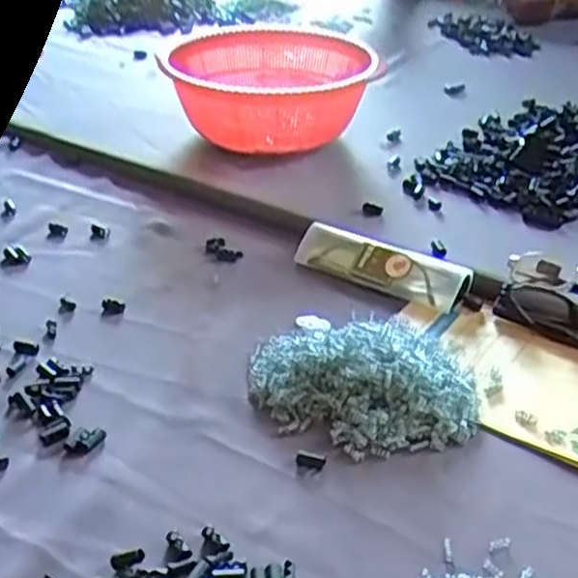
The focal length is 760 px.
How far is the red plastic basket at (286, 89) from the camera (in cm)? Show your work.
Edge pixels: (158, 67), (387, 67)
Real span ≈ 25.7 cm
Span in the image = 387 - 158 = 229 px
Distance from the camera = focal length × real span / span in the image = 760 × 25.7 / 229 = 85.3 cm
